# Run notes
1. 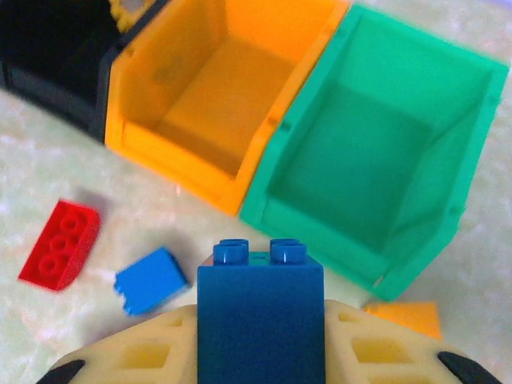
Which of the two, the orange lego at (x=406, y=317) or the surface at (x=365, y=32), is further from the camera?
The surface at (x=365, y=32).
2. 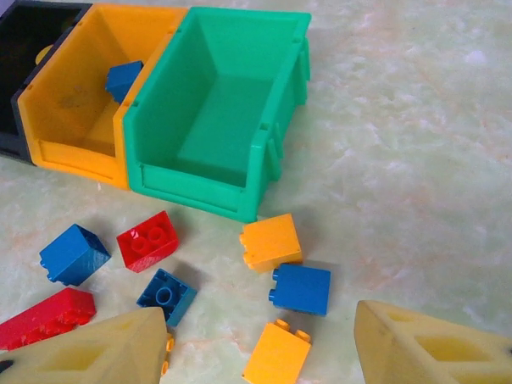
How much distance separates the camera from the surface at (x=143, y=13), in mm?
332mm.
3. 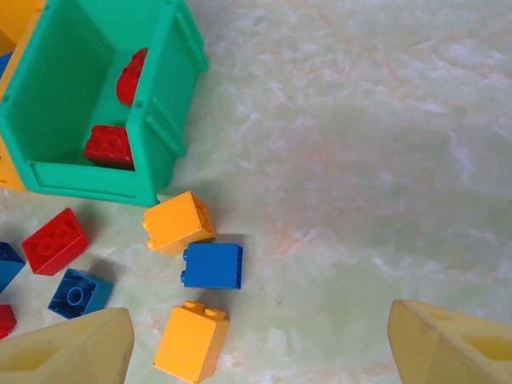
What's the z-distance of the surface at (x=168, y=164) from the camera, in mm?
271mm.
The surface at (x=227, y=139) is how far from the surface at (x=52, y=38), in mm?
166mm.
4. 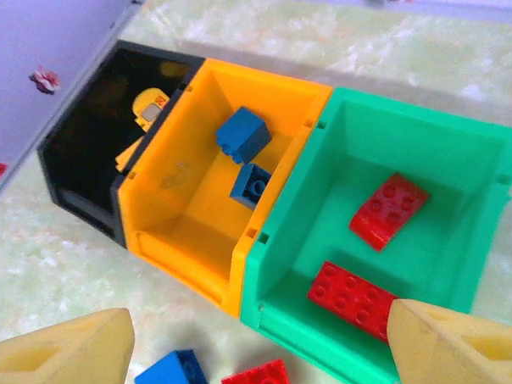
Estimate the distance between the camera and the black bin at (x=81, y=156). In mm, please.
345mm.
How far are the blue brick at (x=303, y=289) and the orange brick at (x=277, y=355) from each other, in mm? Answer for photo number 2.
50mm.
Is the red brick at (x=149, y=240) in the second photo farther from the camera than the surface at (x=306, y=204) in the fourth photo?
Yes.
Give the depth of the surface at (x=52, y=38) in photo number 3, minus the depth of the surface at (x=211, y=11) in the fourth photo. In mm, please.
-171mm.
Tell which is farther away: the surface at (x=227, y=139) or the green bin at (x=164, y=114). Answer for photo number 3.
The surface at (x=227, y=139).
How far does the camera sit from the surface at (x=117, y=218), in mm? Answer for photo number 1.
270mm.
